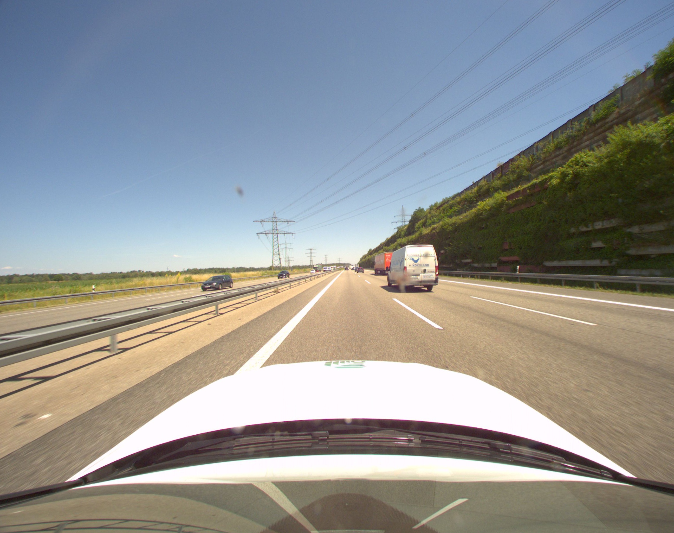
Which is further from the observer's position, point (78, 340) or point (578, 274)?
point (578, 274)

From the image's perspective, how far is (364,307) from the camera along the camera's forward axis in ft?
31.2

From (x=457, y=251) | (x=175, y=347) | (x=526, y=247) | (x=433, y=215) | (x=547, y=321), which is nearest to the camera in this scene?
(x=175, y=347)

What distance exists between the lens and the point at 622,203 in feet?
49.8

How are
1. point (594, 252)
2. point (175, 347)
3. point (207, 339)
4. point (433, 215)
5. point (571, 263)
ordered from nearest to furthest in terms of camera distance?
point (175, 347)
point (207, 339)
point (594, 252)
point (571, 263)
point (433, 215)

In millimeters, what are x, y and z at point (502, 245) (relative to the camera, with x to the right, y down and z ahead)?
(17175, -2062, 26927)

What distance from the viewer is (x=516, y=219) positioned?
25007 mm

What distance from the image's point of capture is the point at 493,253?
28.3 m

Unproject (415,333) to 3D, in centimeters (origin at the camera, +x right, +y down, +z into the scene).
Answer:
(167, 153, 572)

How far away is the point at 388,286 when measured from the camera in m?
20.1

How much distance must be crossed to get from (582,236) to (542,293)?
10058 millimetres

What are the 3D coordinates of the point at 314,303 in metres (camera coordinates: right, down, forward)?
(-1.17, 1.64, 10.89)

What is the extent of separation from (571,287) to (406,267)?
968cm

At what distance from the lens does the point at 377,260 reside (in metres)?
53.8

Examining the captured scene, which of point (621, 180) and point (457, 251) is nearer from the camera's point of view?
point (621, 180)

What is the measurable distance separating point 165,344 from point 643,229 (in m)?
22.8

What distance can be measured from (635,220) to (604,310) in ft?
37.7

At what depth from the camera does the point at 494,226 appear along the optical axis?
28951 mm

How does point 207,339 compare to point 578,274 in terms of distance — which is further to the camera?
point 578,274

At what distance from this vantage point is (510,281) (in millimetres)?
20525

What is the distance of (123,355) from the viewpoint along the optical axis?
4806mm

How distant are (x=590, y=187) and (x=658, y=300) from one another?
39.5 ft

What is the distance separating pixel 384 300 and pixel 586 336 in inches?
276
